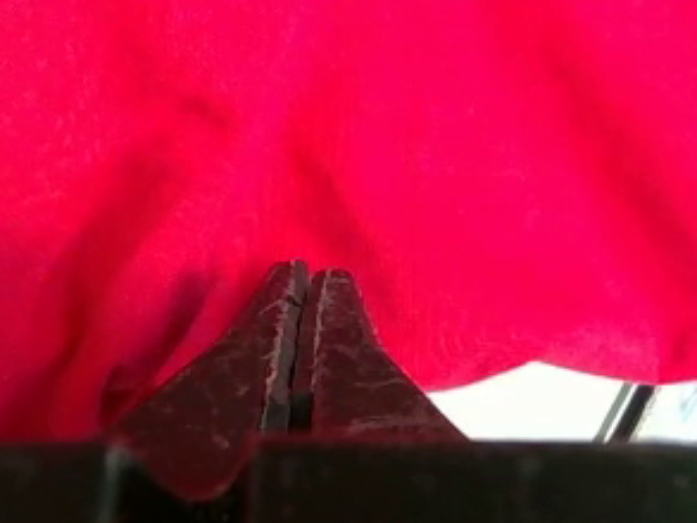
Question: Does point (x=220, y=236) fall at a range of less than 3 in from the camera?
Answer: No

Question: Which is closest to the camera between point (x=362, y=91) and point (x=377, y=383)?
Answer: Point (x=377, y=383) is closest.

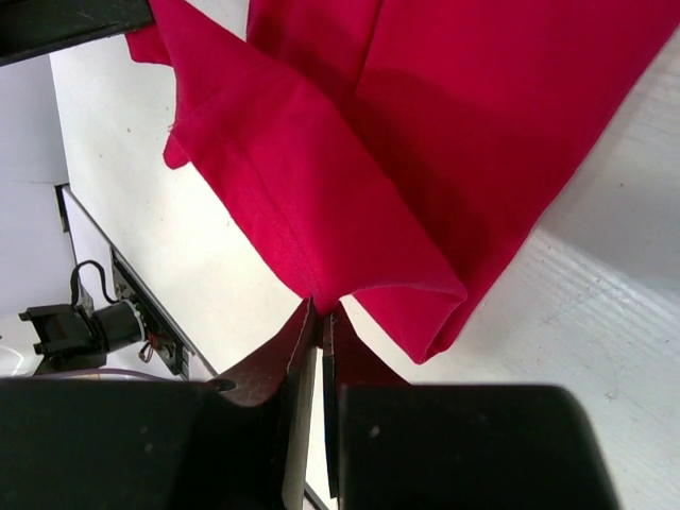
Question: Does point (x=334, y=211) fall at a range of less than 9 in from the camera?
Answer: Yes

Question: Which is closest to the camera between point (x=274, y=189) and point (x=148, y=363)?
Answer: Point (x=274, y=189) is closest.

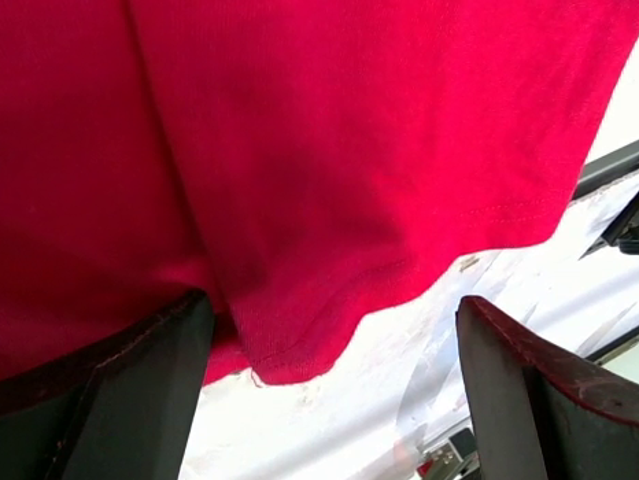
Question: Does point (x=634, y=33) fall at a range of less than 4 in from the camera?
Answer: No

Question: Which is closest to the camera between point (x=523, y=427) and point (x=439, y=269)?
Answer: Point (x=523, y=427) is closest.

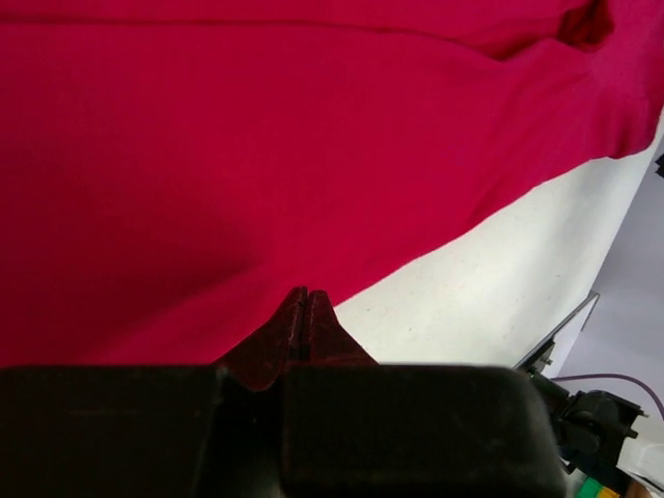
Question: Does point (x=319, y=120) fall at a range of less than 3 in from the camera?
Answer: No

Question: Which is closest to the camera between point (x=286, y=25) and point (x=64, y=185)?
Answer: Point (x=64, y=185) is closest.

